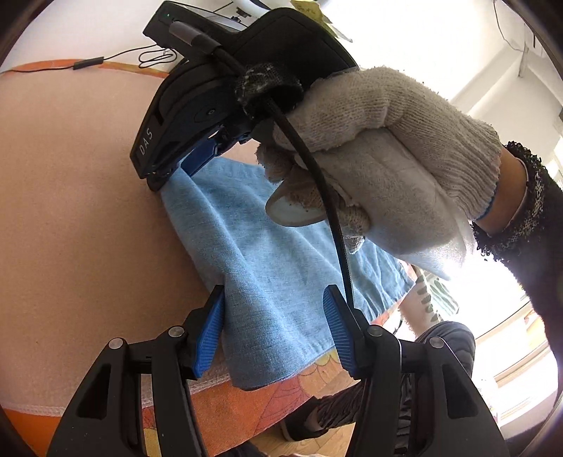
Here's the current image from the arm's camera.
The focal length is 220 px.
Looking through the camera, the spot at pixel (195, 348) is about 70 millimetres away.
The spot at pixel (172, 354) lies at roughly 62 millimetres from the camera.
The distance between the lens and the spot at pixel (166, 368) is 54 millimetres.
Ranking the spot at pixel (347, 324) and the spot at pixel (169, 349) by depth, the farther comes out as the spot at pixel (347, 324).
The distance from the camera to the spot at pixel (354, 323) is 85 millimetres.
The straight-line distance between the spot at pixel (208, 327) and the spot at pixel (172, 354) is 23 millimetres.
